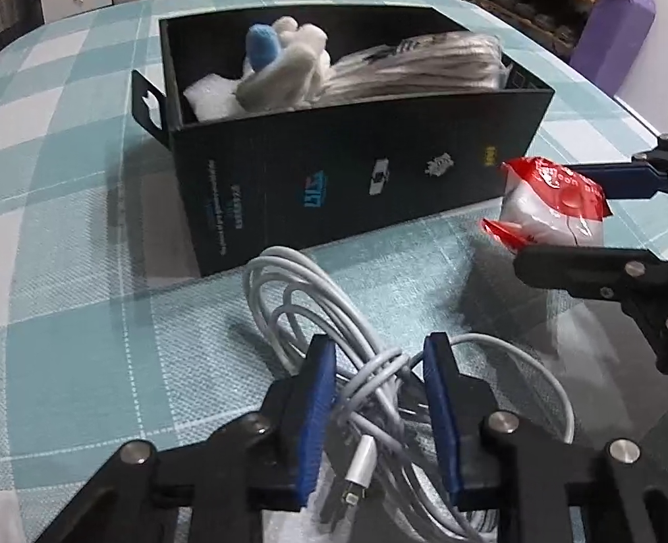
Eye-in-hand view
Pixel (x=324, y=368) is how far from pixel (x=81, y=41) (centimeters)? Approx. 43.2 cm.
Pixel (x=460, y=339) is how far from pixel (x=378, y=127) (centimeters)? Approx. 9.1 cm.
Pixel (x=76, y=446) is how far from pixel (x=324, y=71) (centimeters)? Approx. 19.6 cm.
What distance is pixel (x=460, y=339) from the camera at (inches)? Approx. 6.3 in.
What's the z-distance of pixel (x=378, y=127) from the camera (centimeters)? Approx. 14.4 cm.
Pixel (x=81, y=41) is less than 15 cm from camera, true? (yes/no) No.
